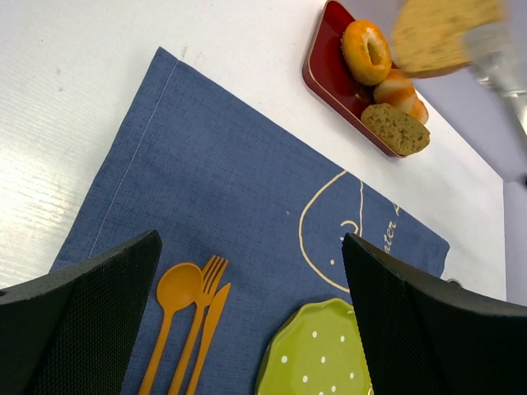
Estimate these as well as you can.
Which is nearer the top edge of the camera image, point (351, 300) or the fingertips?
the fingertips
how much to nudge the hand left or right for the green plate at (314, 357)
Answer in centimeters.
right 6.4cm
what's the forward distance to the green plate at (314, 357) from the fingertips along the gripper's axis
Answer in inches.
0.5in
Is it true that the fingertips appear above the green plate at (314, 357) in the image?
yes
